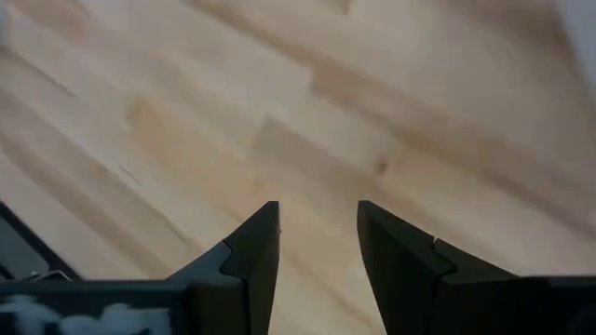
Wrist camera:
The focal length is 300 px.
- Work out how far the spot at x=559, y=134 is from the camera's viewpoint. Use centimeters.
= 16.6
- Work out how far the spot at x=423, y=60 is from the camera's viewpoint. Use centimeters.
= 18.7
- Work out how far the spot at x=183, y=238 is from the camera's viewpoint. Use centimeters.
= 27.8
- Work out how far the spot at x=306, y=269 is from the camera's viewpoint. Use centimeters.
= 23.5
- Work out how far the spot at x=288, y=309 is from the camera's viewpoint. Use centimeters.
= 24.6
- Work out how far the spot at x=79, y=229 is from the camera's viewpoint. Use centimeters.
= 33.4
